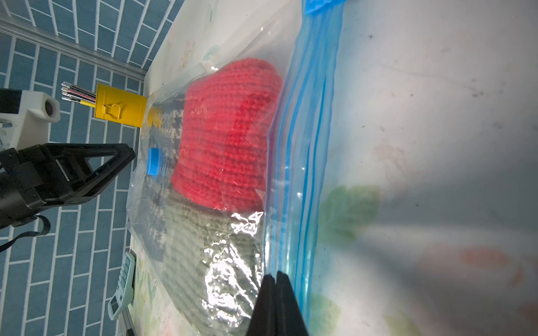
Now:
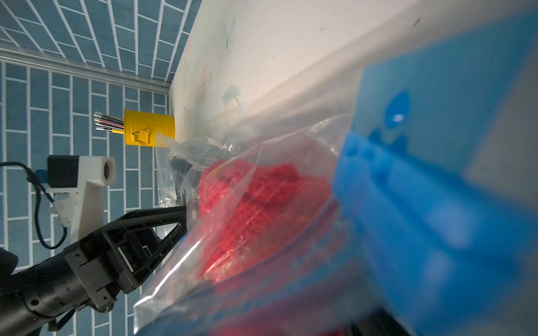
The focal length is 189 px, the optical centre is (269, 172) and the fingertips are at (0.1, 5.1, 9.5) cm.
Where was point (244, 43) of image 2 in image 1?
[224, 12]
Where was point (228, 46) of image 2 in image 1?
[212, 18]
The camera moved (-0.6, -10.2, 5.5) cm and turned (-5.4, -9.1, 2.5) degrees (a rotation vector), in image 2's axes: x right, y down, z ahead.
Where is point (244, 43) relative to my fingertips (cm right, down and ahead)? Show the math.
Match in image 1: (224, 12)
Lens distortion: small, but non-square pixels can throw off triangulation
Depth by eye ≈ 18.1 cm
Right of the camera ≈ -2.4 cm
Down from the camera ≈ -11.6 cm
Offset = (right, down, depth) - fingertips = (-2.4, -11.6, 18.1) - (0.1, 5.1, 9.5) = (-2.5, -16.7, 8.6) cm
Between the fingers? no
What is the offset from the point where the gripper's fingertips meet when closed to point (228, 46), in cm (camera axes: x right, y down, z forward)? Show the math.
Match in image 1: (212, 18)
Lens distortion: small, but non-square pixels can throw off triangulation
Depth by eye ≈ 21.3 cm
Right of the camera ≈ -4.6 cm
Down from the camera ≈ -13.3 cm
Offset = (right, down, depth) - fingertips = (-4.6, -13.3, 21.3) - (0.1, 5.1, 9.5) = (-4.7, -18.4, 11.8) cm
Between the fingers? no
